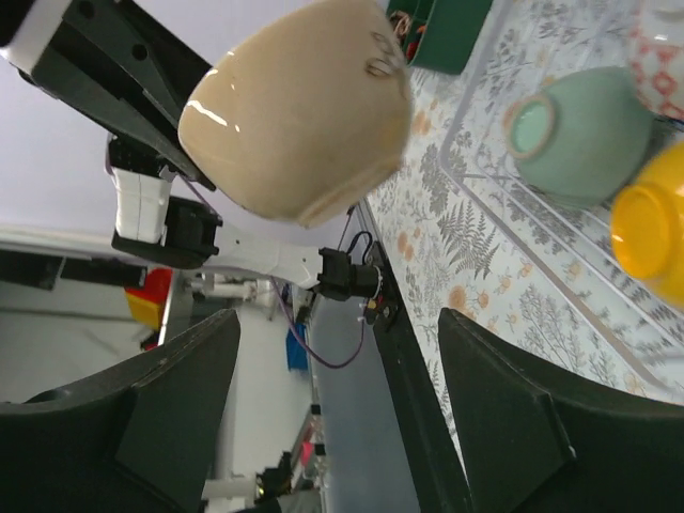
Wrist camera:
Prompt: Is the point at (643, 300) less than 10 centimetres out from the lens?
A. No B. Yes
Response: A

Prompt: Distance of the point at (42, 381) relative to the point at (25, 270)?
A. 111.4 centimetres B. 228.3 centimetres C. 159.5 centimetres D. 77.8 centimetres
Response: B

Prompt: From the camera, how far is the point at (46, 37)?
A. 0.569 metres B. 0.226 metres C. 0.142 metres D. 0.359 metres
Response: B

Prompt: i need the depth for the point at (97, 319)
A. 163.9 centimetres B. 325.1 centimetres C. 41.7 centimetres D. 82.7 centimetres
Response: B

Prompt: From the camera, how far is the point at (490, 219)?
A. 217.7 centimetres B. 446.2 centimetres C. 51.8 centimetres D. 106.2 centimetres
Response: C

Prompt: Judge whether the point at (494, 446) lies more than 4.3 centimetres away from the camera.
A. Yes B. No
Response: A

